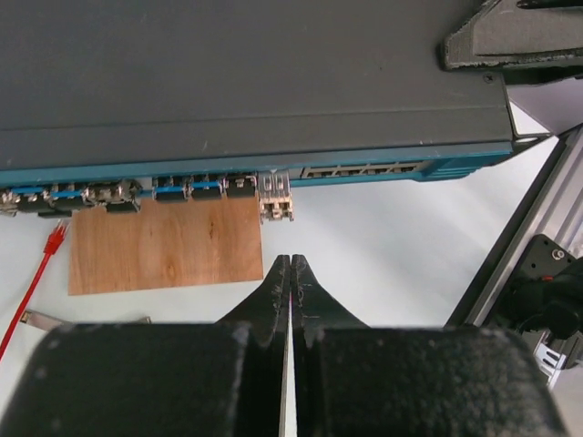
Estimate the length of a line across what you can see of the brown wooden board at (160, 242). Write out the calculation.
Physical size ~ 22.0 cm
Edge pixels: (70, 250), (259, 235)
Apparent size = sqrt((259 - 70)**2 + (250 - 235)**2) = 190 px
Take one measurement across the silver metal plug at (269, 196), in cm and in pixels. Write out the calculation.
Physical size ~ 1.3 cm
Edge pixels: (258, 198), (290, 195)
Apparent size = sqrt((290 - 258)**2 + (198 - 195)**2) = 32 px
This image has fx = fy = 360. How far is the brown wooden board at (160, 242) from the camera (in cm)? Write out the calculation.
Distance from the camera = focal length * physical size / apparent size = 360 * 22.0 / 190 = 41.7 cm
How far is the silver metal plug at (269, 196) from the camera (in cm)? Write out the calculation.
Distance from the camera = focal length * physical size / apparent size = 360 * 1.3 / 32 = 14.6 cm
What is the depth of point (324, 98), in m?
0.148
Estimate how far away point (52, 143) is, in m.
0.135
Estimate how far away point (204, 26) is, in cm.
14.9
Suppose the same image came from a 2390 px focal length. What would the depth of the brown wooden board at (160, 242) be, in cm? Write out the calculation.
Distance from the camera = focal length * physical size / apparent size = 2390 * 22.0 / 190 = 276.7 cm
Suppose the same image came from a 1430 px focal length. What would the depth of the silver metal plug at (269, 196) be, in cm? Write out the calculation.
Distance from the camera = focal length * physical size / apparent size = 1430 * 1.3 / 32 = 58.1 cm
